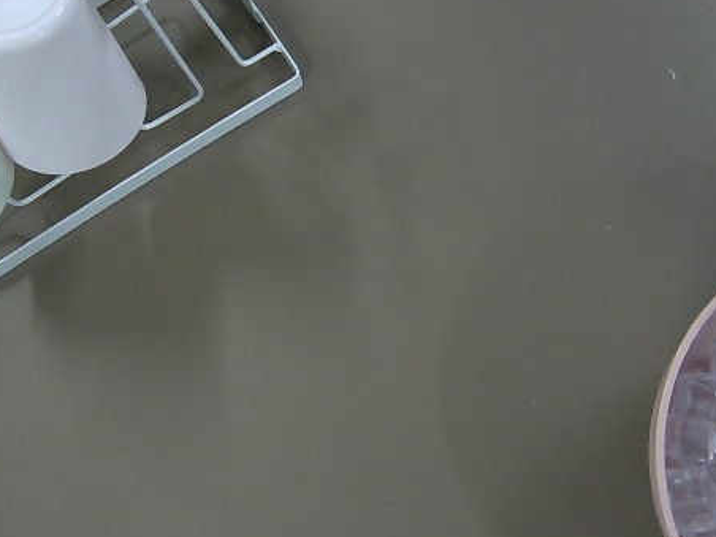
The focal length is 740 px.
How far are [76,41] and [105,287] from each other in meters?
0.169

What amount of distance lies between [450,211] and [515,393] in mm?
110

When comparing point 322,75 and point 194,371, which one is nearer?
point 194,371

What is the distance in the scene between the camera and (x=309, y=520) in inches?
15.65

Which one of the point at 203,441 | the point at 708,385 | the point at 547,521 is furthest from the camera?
the point at 203,441

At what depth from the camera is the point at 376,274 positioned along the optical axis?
425mm

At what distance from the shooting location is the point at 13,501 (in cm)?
41.3

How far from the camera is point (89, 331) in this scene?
432mm

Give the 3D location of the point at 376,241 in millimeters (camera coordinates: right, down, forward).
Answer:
(11, -16, 430)

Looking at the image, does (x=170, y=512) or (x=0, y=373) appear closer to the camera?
(x=170, y=512)

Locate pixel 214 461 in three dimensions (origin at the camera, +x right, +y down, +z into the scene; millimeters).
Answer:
(-78, 105, 409)

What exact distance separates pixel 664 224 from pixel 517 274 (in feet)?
0.293

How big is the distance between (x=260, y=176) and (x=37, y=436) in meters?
0.194

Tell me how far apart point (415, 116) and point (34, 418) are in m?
0.282

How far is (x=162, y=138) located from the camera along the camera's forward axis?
457 mm

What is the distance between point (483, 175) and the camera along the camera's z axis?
1.422ft

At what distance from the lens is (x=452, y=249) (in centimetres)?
42.5

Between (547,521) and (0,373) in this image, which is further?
(0,373)

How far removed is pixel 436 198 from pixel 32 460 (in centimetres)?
27.1

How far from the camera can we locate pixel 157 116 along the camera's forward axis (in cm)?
46.1

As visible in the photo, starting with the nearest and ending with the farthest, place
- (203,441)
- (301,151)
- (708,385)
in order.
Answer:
(708,385) → (203,441) → (301,151)

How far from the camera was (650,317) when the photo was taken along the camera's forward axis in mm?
406

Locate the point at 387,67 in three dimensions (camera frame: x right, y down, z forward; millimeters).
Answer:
(18, -126, 455)
